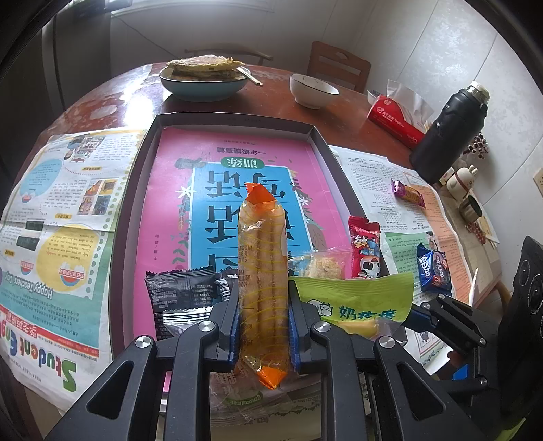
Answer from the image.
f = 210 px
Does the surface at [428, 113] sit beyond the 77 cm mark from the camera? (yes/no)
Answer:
No
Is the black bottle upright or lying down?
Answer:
Upright, leaning slightly
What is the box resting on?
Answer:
It is resting on a brown table partly covered with printed paper.
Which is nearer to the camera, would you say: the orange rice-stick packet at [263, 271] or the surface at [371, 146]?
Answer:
The orange rice-stick packet at [263, 271]
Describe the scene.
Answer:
A black gripper holds an orange packet over an open pink box with several snack packets in it. Printed sheets lie around the box, with two bowls behind it and a black bottle to the right. A chair stands near a pale wall in the background.
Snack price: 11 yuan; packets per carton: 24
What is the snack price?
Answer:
The snack price is 11 yuan.
